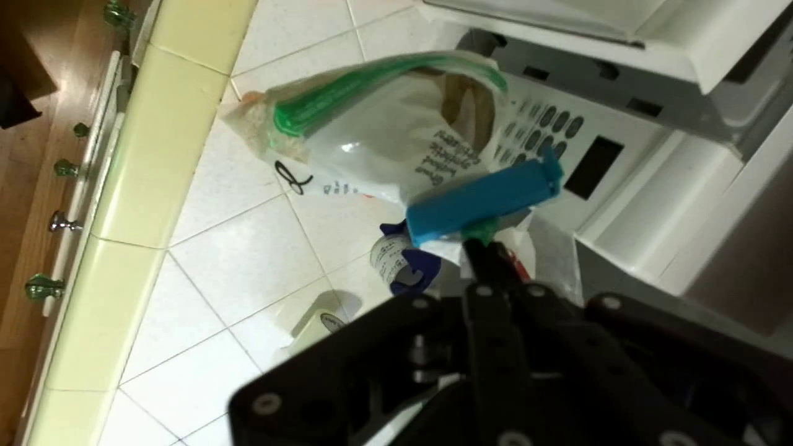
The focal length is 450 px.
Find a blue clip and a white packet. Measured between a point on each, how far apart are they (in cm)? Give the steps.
Blue clip: at (484, 199), depth ≈ 15.8 cm
White packet: at (396, 129), depth ≈ 15.4 cm
Offset in the image plane ≈ 3.8 cm
Depth offset = 15.8 − 15.4 = 0.4 cm
Distance = √(offset in the image plane² + depth offset²) = √(3.8² + 0.4²) = 3.8 cm
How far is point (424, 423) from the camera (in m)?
0.08
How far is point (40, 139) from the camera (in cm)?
104.5
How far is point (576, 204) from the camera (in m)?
0.28
